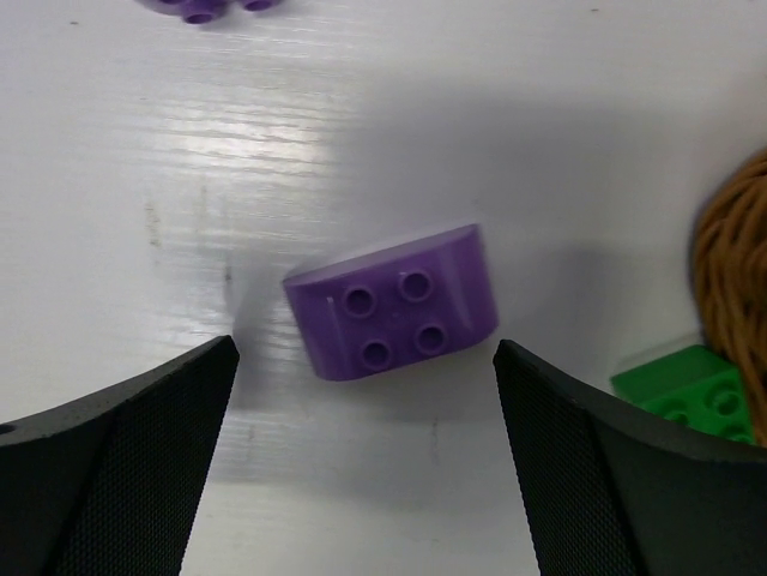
Operator: What's the sideways direction that gets the gripper clear of the tray @ [731, 265]?
Robot: left
Operator: The tray @ [731, 265] is the destination. Which way should the purple lego @ [394, 299] be pushed: left or right?
Robot: right
